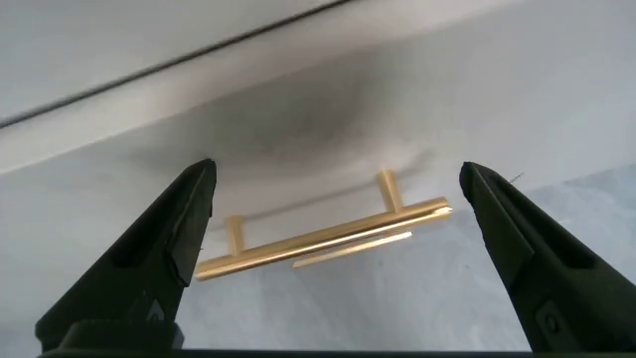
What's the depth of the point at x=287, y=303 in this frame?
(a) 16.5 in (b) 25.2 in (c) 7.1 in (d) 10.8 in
b

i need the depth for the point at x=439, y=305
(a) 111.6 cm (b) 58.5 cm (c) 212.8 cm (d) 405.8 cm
b

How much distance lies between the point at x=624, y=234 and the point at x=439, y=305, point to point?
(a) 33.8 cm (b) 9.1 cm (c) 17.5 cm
a

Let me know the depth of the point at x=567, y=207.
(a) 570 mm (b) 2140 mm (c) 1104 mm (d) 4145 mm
a

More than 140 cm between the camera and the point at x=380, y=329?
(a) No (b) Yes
a

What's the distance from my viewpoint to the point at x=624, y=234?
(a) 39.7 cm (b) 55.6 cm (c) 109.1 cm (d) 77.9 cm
b

